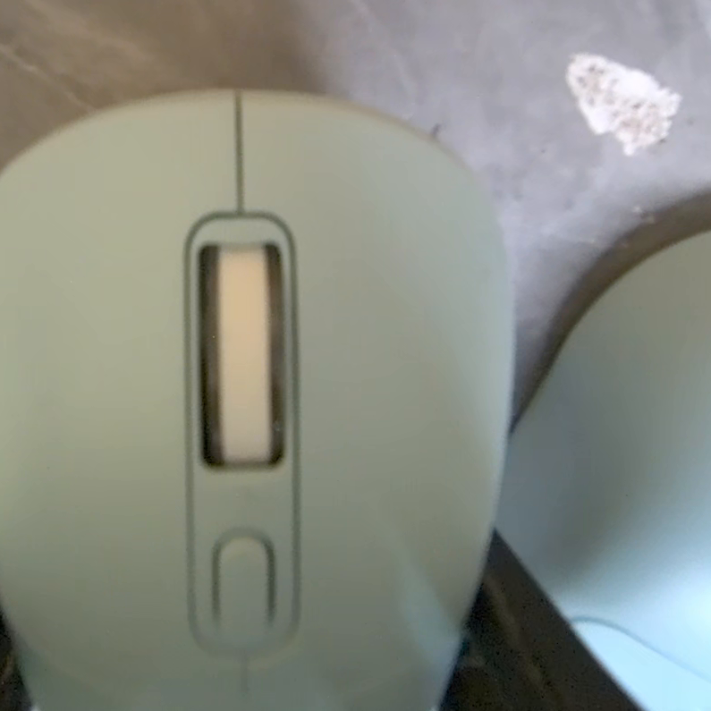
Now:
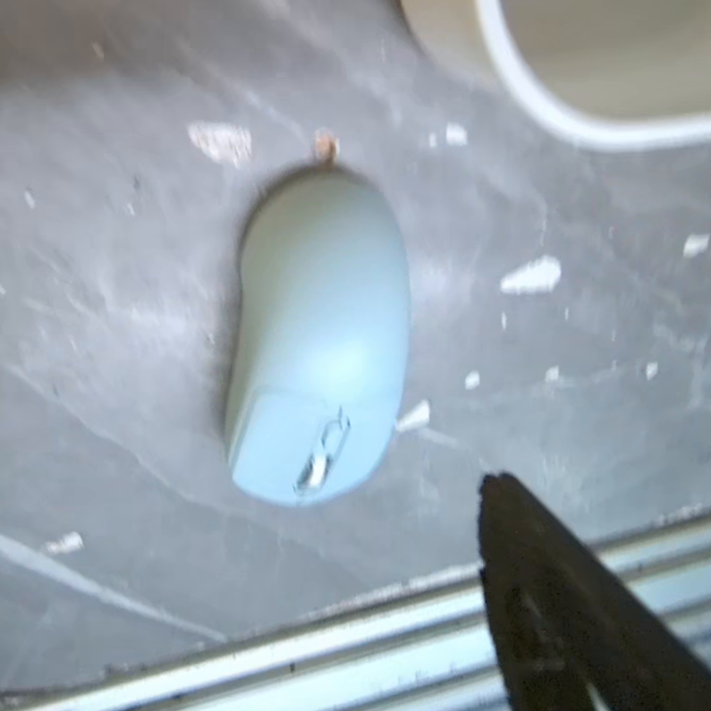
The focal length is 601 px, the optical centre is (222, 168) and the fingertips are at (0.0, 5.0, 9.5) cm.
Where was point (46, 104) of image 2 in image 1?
out of view
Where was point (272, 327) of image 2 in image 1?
[638, 517]
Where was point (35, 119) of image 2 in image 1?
out of view
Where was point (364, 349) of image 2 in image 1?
out of view
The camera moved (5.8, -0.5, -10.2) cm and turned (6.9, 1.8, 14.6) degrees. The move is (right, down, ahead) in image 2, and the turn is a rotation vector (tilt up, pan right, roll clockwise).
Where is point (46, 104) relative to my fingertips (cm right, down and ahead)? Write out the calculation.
Match in image 1: out of view, so can't triangulate
Estimated depth: about 18.7 cm
Right of the camera = (x - centre x) * depth / focal length = (46 - 222) * 18.7 / 601 = -5.5 cm
Down from the camera = (y - centre y) * depth / focal length = (104 - 168) * 18.7 / 601 = -2.0 cm
From the fingertips = (right, down, depth) - fingertips = (-5.5, -2.0, 18.7) - (0.0, 5.0, 9.5) = (-5.5, -7.0, 9.2) cm
Would closing now pinch that exact spot? no
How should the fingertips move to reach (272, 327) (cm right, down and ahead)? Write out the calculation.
Match in image 1: (638, 517)
Lens distortion: small
Corrected for the turn = (638, 517) rotated by (-6.9, -1.8, -14.6) degrees = (725, 487)
Parallax in x = 725 - 272 = 453 px
Pixels from centre = 725 - 222 = 503 px
Depth = (focal length * move right - pixels from centre * move ahead) / parallax = (601 * 5.8 - 503 * (-10.2)) / 453 = (3485.8 - (-5130.6)) / 453 = 8616.4 / 453 = 19.0 cm
Right of the camera: about 1.6 cm
Down from the camera: about 4.7 cm
From the fingertips = (right, down, depth) - fingertips = (1.6, 4.7, 19.0) - (0.0, 5.0, 9.5) = (1.6, -0.3, 9.5) cm
Would closing now pinch that exact spot? no
